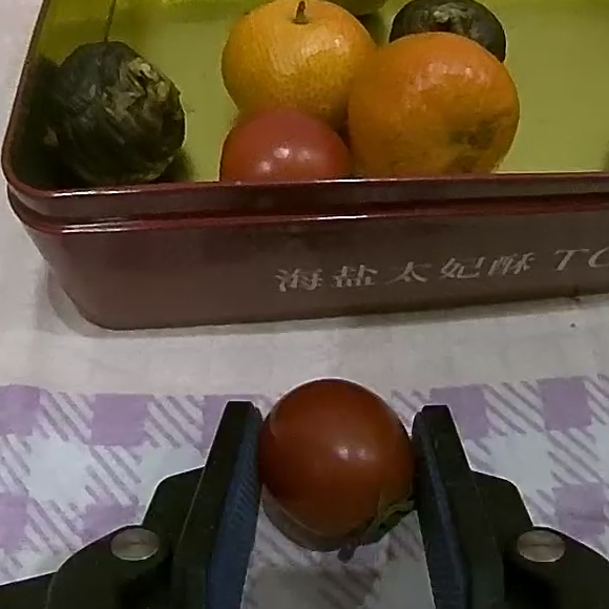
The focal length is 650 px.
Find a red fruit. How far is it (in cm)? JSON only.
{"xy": [280, 143], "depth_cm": 14.4}
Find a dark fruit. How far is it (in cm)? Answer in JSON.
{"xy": [456, 15], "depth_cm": 17.5}
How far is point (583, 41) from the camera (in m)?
0.212
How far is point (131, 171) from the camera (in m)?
0.150
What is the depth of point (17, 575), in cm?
11.5
